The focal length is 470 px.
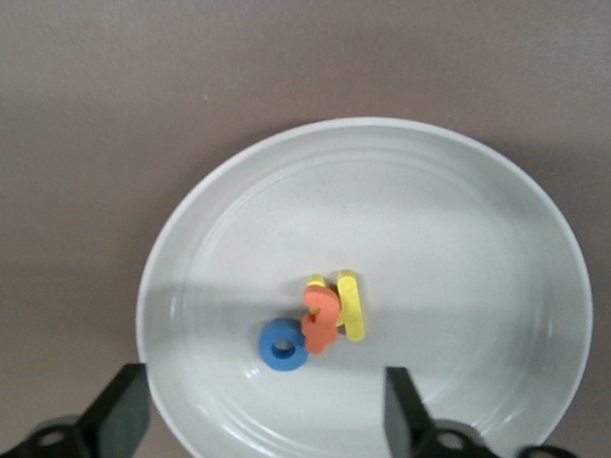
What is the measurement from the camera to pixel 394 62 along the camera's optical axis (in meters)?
0.20

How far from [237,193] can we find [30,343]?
144 millimetres

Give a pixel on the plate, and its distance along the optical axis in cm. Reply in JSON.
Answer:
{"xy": [480, 224], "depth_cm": 20.9}

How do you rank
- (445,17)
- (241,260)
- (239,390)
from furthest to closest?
1. (239,390)
2. (241,260)
3. (445,17)

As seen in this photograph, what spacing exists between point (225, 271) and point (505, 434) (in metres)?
0.16

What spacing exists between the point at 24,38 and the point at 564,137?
0.24 meters

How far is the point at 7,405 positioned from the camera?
0.846ft

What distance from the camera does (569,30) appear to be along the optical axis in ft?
0.63

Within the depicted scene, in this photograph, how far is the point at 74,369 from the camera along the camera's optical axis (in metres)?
0.25

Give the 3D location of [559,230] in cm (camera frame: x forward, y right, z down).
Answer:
(19.3, 10.4, 0.0)

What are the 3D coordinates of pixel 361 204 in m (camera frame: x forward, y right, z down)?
(0.211, 0.025, -0.011)

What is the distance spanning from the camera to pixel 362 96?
0.665 feet

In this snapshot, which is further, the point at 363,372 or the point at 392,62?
the point at 363,372

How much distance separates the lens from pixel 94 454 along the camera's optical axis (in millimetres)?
117

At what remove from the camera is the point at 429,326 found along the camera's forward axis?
230 mm

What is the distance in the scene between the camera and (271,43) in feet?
0.65

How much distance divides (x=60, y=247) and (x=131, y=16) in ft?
0.38

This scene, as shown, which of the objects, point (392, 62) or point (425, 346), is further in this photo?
point (425, 346)
